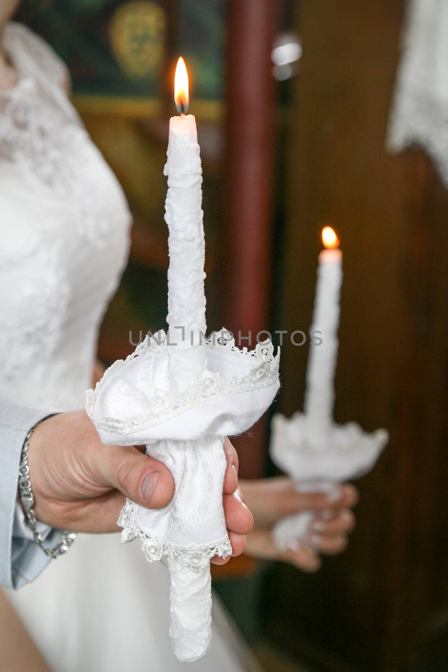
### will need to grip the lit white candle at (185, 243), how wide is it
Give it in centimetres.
1.6 centimetres.

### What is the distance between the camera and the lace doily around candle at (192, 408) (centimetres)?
46.8 centimetres.

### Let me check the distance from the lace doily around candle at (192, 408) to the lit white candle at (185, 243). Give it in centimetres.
7.9 centimetres.

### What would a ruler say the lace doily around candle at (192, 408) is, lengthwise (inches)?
3.7 inches.

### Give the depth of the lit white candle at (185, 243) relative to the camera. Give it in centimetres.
45.2 centimetres.

